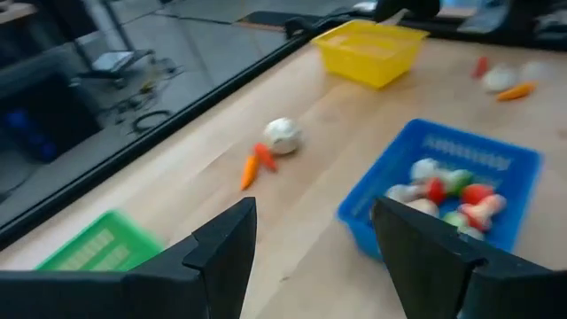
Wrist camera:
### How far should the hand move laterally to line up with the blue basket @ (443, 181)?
right 5.8 inches

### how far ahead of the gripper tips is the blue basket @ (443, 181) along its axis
6.6 inches

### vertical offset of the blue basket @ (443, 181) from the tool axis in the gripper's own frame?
down 2.4 inches

